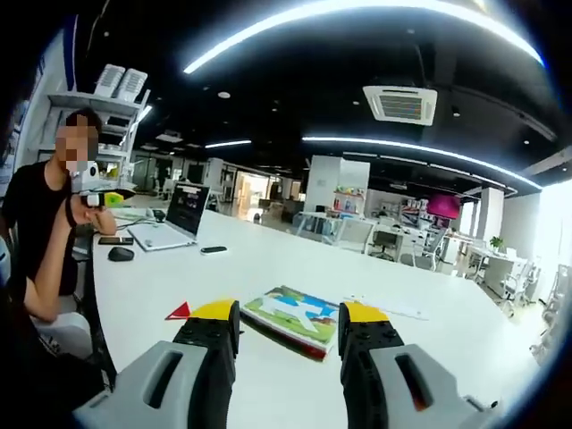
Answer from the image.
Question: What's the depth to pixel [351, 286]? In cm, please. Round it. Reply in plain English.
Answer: The distance from the camera to pixel [351, 286] is 61 cm.

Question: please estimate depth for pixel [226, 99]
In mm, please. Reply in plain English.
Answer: Along the camera's viewing axis, pixel [226, 99] is 2770 mm out.

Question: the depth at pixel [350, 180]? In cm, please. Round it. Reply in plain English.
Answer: The camera sees pixel [350, 180] at a depth of 402 cm.

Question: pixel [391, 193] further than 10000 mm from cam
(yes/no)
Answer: no

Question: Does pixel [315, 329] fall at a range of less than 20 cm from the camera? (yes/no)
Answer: no

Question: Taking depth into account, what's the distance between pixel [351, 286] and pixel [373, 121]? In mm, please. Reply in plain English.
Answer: The distance from pixel [351, 286] to pixel [373, 121] is 2993 mm.

